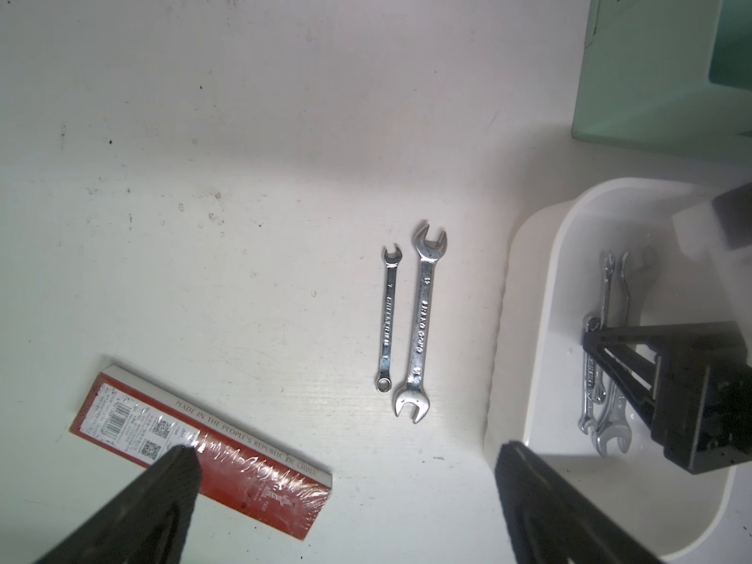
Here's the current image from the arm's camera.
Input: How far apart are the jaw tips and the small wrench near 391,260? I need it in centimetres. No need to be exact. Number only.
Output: 17
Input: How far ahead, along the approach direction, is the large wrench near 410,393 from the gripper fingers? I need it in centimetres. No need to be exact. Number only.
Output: 13
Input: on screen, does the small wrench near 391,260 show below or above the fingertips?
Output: above
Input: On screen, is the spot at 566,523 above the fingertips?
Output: no
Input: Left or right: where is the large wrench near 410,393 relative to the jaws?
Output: right
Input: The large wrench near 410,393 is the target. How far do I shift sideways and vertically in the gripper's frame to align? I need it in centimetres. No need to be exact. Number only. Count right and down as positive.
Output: (5, 11)
